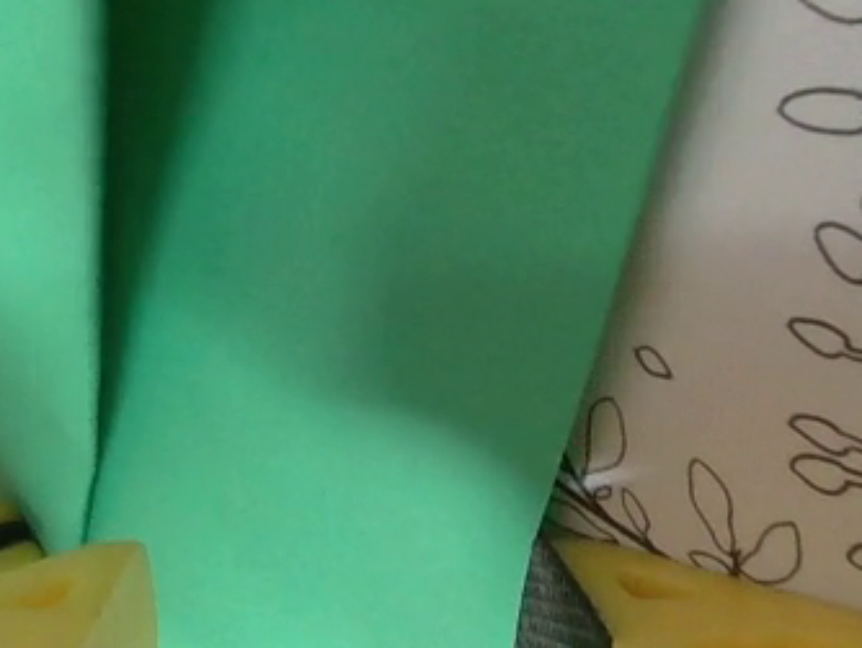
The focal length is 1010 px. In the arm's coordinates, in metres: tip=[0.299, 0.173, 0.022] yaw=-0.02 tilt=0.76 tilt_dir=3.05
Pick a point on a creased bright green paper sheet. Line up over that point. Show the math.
Creased bright green paper sheet: pixel (292, 171)
Going straight down, the gripper lands at: (413, 527)
Gap right in the picture ≈ -0.014 m
Gap up in the picture ≈ 0.035 m
Picture right, in the arm's axes = (cos(yaw), sin(yaw)) = (cos(-0.02), sin(-0.02)) = (1.000, -0.020)
Picture up, in the arm's axes = (-sin(yaw), cos(yaw)) = (0.020, 1.000)
Move = gap right × picture right + gap up × picture up = -0.014 × (1.000, -0.020) + 0.035 × (0.020, 1.000) = (-0.013, 0.035) m
New position = tip + move = (0.299, 0.173) + (-0.013, 0.035) = (0.286, 0.208) m
Length of the move = √((-0.013)² + 0.035²) = 0.037 m
Lined up to begin with (within 0.02 m)? 0.037 ≥ 0.02, so no
